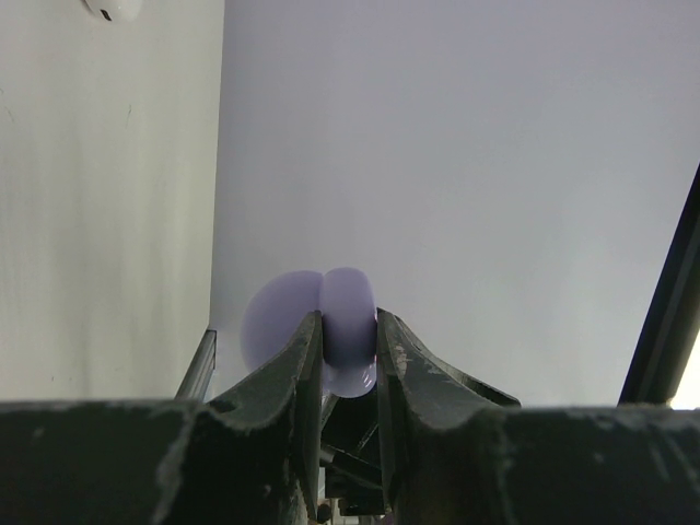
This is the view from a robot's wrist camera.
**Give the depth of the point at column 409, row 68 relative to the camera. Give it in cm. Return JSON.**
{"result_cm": 69.9}

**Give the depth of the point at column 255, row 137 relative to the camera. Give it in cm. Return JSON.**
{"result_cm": 69.5}

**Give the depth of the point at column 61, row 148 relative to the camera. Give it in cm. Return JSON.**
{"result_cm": 20.1}

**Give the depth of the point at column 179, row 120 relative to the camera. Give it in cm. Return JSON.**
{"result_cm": 41.0}

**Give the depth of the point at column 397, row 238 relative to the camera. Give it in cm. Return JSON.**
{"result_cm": 77.5}

